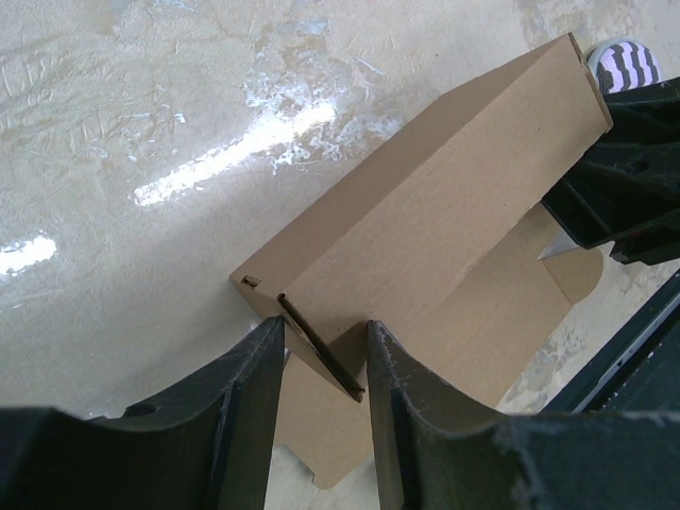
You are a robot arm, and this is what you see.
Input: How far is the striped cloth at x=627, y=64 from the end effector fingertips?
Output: Approximately 13.1 in.
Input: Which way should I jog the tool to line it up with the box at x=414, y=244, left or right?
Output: I'd say right.
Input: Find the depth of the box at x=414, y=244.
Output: That's 6.1 in.
